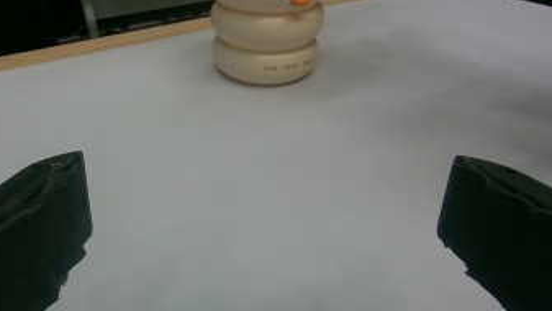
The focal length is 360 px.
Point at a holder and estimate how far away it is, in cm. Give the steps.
Position in the image: (269, 27)
Endpoints: (212, 21), (321, 21)
Apparent span = 321 - 212 = 109 px
Real span ~ 9.4 cm
Distance = focal length * real span / apparent span = 360 * 9.4 / 109 = 31.0 cm
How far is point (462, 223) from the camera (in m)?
0.08
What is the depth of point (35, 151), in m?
0.26
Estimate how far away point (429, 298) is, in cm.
16.7
